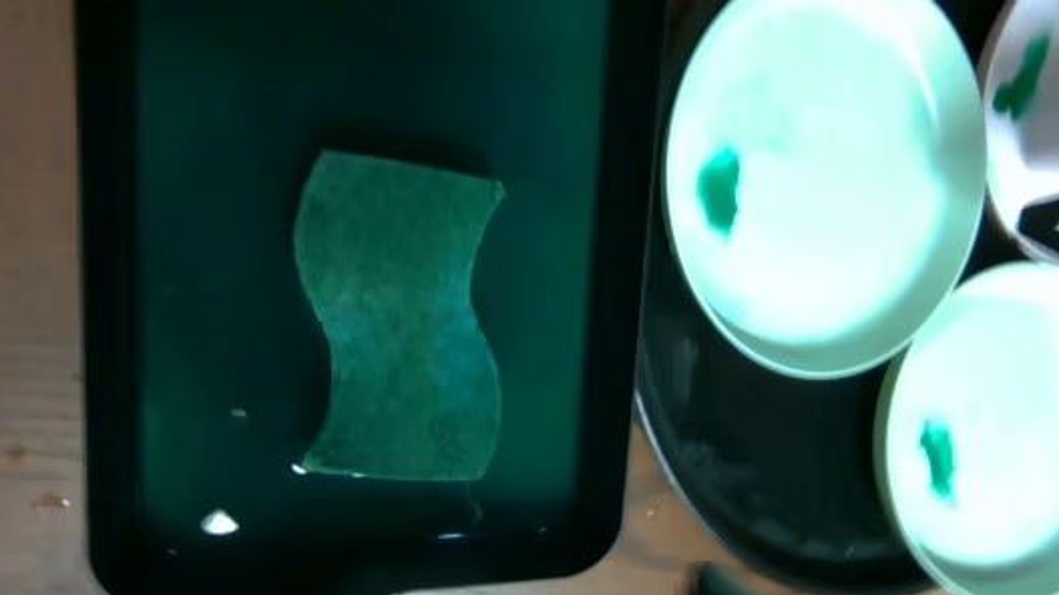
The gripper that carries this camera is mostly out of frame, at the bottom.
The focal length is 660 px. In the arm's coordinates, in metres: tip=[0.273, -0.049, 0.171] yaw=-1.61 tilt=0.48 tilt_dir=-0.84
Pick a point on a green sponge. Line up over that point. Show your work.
Green sponge: pixel (394, 218)
Spot straight below the gripper: (389, 406)
Error right in the image ≈ 0.002 m
Error up in the image ≈ 0.066 m
Image right, in the arm's axes = (cos(yaw), sin(yaw)) = (cos(-1.61), sin(-1.61)) = (-0.039, -0.999)
Image up, in the arm's axes = (-sin(yaw), cos(yaw)) = (0.999, -0.039)
Move = error right * image right + error up * image up = 0.002 * (-0.039, -0.999) + 0.066 * (0.999, -0.039) = (0.066, -0.005) m
Goal = tip + move = (0.273, -0.049) + (0.066, -0.005) = (0.339, -0.054) m
Distance to move = sqrt(0.066^2 + (-0.005)^2) = 0.066 m
Lined up before the move (within 0.02 m)? 0.066 >= 0.02, so no
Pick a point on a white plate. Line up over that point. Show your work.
White plate: pixel (1013, 489)
Spot straight below the gripper: (389, 406)
Error right in the image ≈ 0.354 m
Error up in the image ≈ -0.071 m
Image right, in the arm's axes = (cos(yaw), sin(yaw)) = (cos(-1.61), sin(-1.61)) = (-0.039, -0.999)
Image up, in the arm's axes = (-sin(yaw), cos(yaw)) = (0.999, -0.039)
Move = error right * image right + error up * image up = 0.354 * (-0.039, -0.999) + (-0.071) * (0.999, -0.039) = (-0.085, -0.351) m
Goal = tip + move = (0.273, -0.049) + (-0.085, -0.351) = (0.188, -0.400) m
Distance to move = sqrt((-0.085)^2 + (-0.351)^2) = 0.361 m
Lined up before the move (within 0.02 m)? 0.361 >= 0.02, so no
